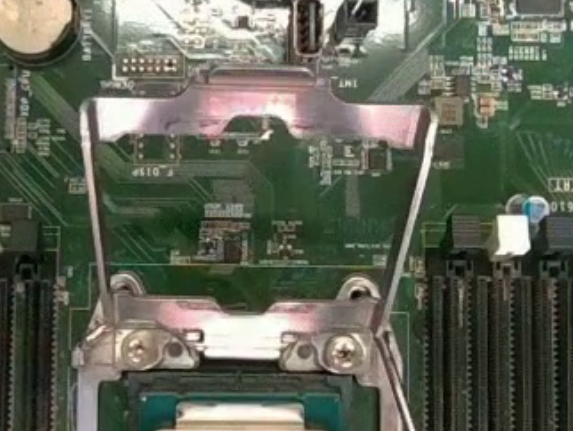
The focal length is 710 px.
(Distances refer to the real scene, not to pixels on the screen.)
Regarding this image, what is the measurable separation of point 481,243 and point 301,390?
0.169 ft

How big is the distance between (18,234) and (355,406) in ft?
0.283

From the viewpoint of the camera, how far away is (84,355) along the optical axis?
0.526 feet

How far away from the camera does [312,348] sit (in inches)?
6.52

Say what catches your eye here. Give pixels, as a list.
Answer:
- cpu cover (257, 111)

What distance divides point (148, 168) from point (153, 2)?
0.041 meters

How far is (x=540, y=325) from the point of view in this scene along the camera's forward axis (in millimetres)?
170

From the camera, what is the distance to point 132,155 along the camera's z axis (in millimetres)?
166

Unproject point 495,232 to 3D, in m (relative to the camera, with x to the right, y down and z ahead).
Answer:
(0.044, 0.004, 0.157)

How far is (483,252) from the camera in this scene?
6.44 inches

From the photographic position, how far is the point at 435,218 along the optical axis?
173 mm

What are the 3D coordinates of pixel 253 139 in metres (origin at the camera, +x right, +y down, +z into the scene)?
(-0.008, -0.018, 0.170)

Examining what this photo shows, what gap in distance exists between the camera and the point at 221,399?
161 millimetres

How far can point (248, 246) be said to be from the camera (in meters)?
0.168

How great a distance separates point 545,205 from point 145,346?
9.7 cm
